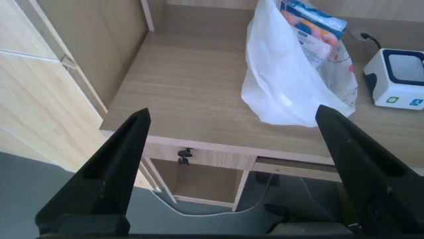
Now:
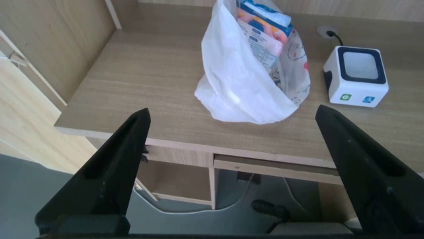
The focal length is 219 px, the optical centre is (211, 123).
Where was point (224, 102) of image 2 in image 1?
[276, 105]
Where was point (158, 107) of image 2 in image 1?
[202, 109]
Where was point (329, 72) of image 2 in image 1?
[372, 75]
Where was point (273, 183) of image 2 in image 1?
[292, 185]
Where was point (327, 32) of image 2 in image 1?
[361, 34]
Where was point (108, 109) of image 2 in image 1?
[152, 112]
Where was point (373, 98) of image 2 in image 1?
[421, 101]
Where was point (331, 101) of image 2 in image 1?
[376, 103]
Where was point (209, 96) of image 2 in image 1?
[257, 99]
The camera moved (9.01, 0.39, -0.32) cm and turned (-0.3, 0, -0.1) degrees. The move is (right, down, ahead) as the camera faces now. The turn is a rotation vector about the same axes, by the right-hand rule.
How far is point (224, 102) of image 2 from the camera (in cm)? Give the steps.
Match in image 1: (276, 105)
Lens distortion: small
With the camera's turn undone = (276, 105) rotated by (0.3, 0, 0.1) degrees = (276, 104)
Parallax in x = 276 - 224 = 52 px
Pixels from centre = 276 - 211 = 65 px
Depth = (focal length · move right - pixels from centre · move ahead) / parallax = (219 · 9.01 - 65 · (-0.32)) / 52 = (1973.19 - (-20.8)) / 52 = 1993.99 / 52 = 38.3 cm
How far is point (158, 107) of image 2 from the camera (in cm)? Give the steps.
Match in image 1: (202, 109)
Lens distortion: small
With the camera's turn undone = (202, 109) rotated by (0.3, 0, 0.1) degrees = (202, 108)
Parallax in x = 202 - 158 = 44 px
Pixels from centre = 202 - 211 = -9 px
Depth = (focal length · move right - pixels from centre · move ahead) / parallax = (219 · 9.01 - (-9) · (-0.32)) / 44 = (1973.19 - 2.88) / 44 = 1970.31 / 44 = 44.8 cm
